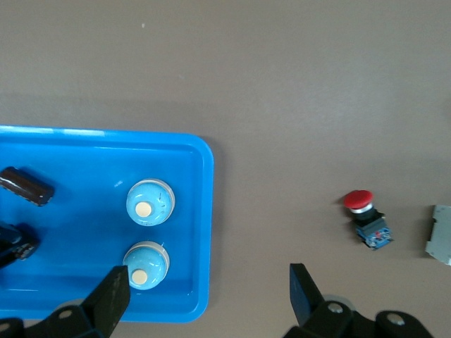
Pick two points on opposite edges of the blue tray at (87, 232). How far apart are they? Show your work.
Real size ≈ 29.1 cm
Opposite edges: (6, 222), (210, 227)
Size in the image = √((210 - 6)² + (227 - 222)²) = 204 px
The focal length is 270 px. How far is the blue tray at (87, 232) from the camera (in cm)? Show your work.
Distance from the camera = focal length × real size / size in the image = 270 × 29.1 / 204 = 38.5 cm
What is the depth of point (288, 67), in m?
0.36
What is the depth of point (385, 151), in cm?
38.3
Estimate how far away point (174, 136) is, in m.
0.34
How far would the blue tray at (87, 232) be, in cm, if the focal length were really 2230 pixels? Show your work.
Distance from the camera = focal length × real size / size in the image = 2230 × 29.1 / 204 = 318.1 cm
